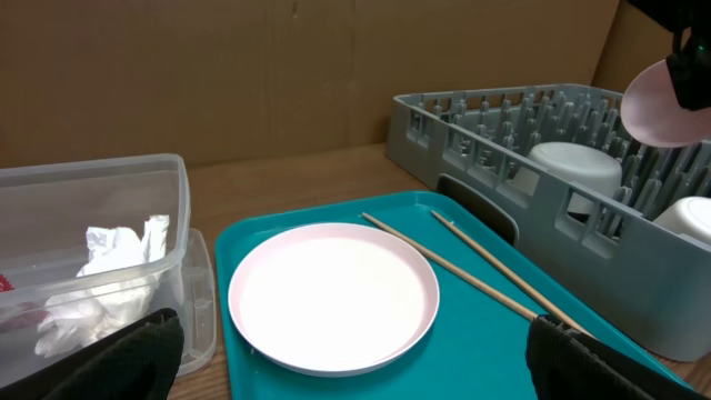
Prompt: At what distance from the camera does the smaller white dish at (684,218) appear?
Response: 28.8 centimeters

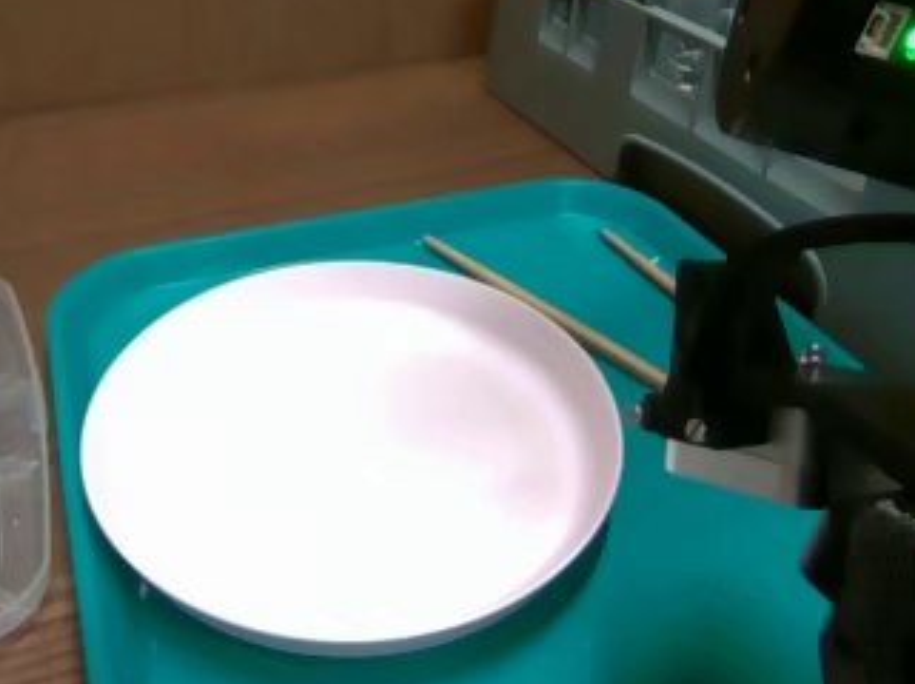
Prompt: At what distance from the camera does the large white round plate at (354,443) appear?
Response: 33.8 centimeters

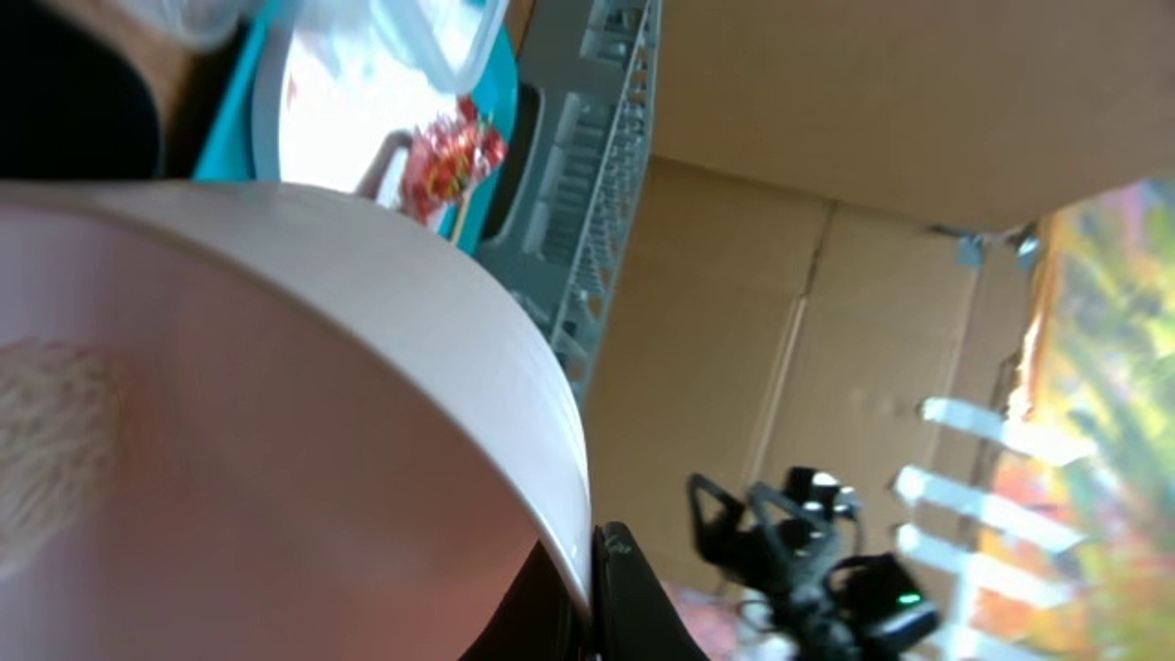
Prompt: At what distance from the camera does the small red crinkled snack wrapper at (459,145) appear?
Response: 37.3 centimeters

